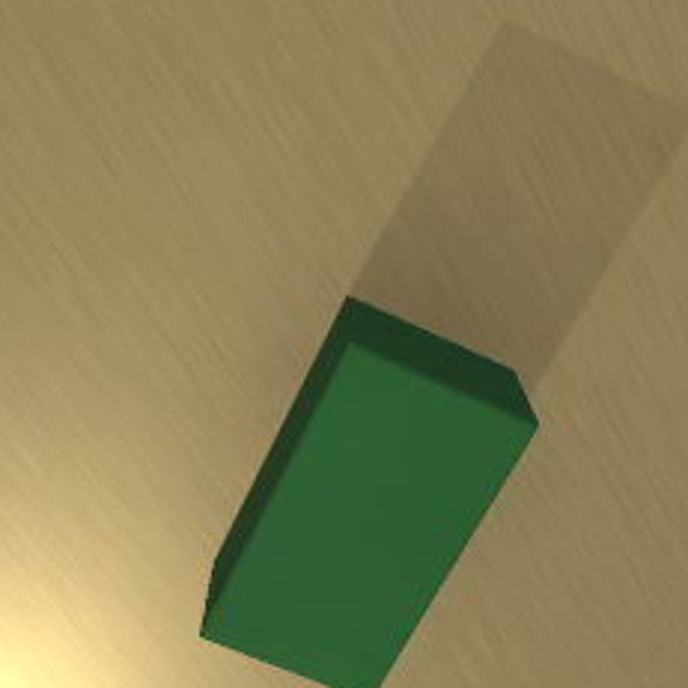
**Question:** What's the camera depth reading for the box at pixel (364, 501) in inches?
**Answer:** Approximately 8.1 in.

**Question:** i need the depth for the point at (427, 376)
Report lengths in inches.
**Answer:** Approximately 7.8 in.

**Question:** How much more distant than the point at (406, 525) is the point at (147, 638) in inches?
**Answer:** Approximately 1.9 in.

